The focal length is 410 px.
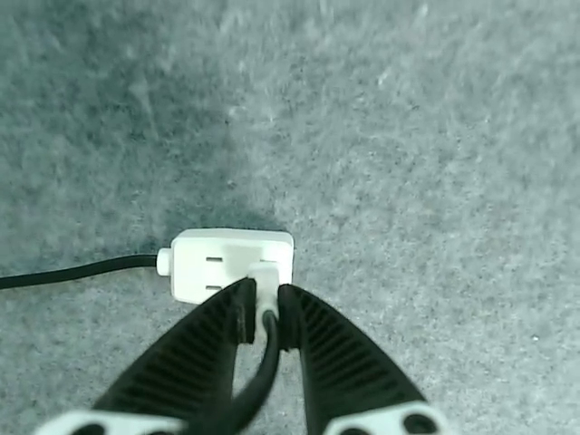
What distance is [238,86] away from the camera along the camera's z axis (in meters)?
0.166

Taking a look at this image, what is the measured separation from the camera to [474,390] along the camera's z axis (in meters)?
0.195

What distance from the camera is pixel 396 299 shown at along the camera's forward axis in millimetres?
186

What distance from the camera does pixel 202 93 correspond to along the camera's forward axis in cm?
16.7

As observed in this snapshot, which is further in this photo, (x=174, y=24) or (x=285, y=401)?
(x=285, y=401)

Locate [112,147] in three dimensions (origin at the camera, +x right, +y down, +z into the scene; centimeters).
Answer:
(-7.9, -3.0, 17.2)

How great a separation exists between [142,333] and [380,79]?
0.505 feet

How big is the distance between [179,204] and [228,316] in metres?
0.082

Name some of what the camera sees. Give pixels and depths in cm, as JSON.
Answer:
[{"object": "plug", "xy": [263, 274], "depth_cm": 13.9}]

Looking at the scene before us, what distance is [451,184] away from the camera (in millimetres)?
174

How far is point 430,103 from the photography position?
167 mm

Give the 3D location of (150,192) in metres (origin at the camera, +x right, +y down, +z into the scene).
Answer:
(-0.064, -0.011, 0.176)

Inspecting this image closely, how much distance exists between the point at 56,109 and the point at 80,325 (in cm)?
9.7

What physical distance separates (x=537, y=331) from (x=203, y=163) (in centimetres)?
16.8

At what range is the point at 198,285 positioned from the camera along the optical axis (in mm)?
154

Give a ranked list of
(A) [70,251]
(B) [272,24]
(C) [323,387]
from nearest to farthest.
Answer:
(C) [323,387] < (B) [272,24] < (A) [70,251]

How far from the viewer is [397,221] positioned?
0.178m

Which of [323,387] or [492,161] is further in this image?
[492,161]
